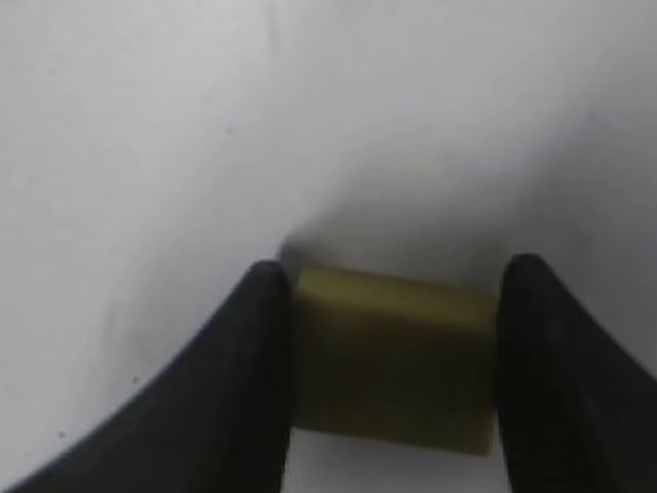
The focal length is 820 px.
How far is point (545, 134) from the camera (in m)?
0.104
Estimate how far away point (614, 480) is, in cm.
6.9
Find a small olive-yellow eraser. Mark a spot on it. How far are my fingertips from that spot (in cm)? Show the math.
Where the fingertips would meet: pixel (399, 326), depth ≈ 12.1 cm
Small olive-yellow eraser: pixel (396, 361), depth ≈ 10.6 cm
Ahead = object depth - fingertip depth = 10.6 - 12.1 = -1.5 cm
Right of the fingertips ≈ 0.0 cm
Down from the fingertips ≈ 0.1 cm
Distance = √(ahead² + right² + down²) = √((-1.5)² + 0.0² + 0.1²) = 1.5 cm
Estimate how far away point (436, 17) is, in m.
0.100
